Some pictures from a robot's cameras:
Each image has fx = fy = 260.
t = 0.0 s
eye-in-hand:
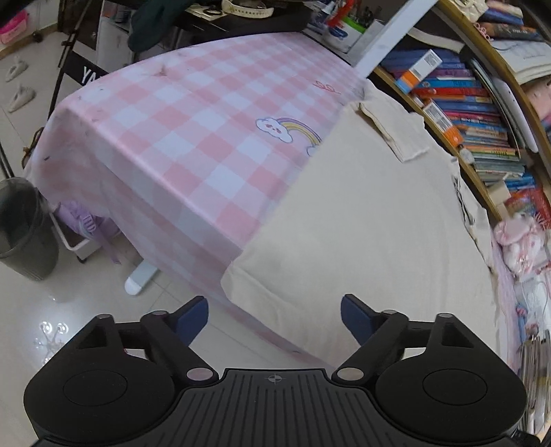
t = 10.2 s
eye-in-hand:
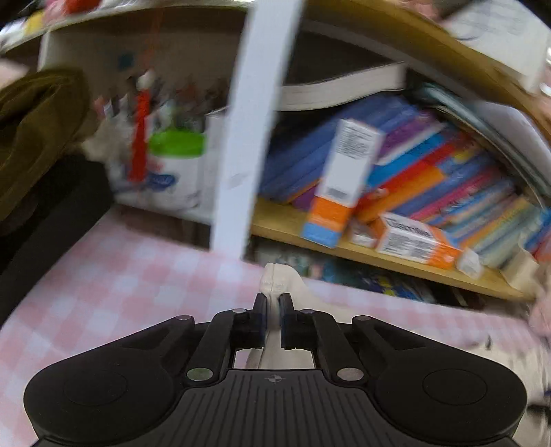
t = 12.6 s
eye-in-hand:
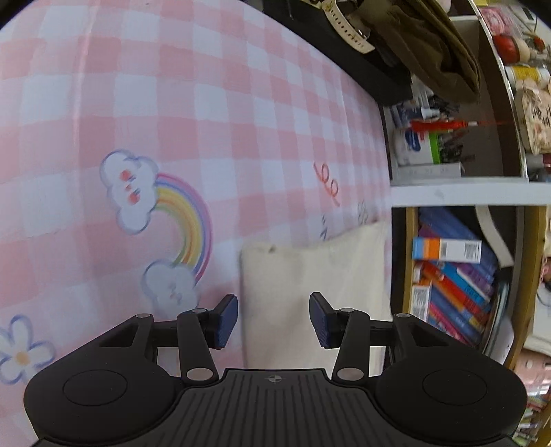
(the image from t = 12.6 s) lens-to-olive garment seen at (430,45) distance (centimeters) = 21.6
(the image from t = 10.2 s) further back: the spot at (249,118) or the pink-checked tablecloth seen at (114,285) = spot at (249,118)
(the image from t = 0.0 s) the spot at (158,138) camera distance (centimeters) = 17.9
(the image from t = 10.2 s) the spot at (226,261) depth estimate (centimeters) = 21.6
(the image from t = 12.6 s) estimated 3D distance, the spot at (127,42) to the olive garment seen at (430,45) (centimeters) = 34.0
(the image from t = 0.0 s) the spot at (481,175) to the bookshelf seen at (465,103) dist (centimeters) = 24.0
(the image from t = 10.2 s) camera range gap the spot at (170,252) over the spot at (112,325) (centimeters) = 5.7
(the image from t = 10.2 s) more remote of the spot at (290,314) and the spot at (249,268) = spot at (249,268)
